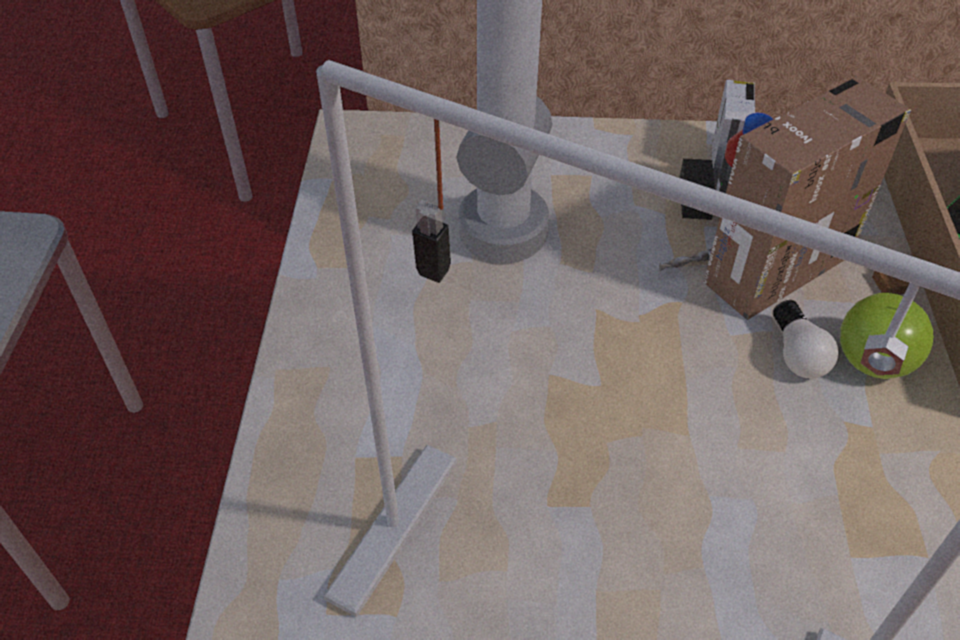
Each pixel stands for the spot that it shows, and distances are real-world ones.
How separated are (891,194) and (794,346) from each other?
29.4cm

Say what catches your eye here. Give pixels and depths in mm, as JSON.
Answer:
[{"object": "nut", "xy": [880, 361], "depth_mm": 425}, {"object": "box", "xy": [806, 181], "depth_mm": 847}]

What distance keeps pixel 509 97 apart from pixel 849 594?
1.653 ft

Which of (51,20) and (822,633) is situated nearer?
(822,633)

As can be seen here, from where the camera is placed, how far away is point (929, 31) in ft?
4.759

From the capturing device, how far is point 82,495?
5.548 feet

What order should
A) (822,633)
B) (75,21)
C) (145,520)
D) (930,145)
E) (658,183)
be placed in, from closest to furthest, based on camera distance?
1. (658,183)
2. (822,633)
3. (930,145)
4. (145,520)
5. (75,21)

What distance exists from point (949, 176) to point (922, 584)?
71.5 centimetres

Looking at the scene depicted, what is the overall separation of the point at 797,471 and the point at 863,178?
11.03 inches

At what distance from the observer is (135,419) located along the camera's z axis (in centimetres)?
179.2

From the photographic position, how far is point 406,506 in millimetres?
824

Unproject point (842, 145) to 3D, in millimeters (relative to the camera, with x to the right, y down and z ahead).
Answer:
(311, -150, 847)

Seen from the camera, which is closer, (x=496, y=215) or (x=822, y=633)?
(x=822, y=633)

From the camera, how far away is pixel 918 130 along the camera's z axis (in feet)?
3.716

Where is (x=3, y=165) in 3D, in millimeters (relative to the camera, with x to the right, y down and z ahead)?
(-1083, -351, 2243)

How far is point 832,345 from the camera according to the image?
2.934ft

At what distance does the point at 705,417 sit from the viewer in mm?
895

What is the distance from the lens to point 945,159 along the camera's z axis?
43.97 inches
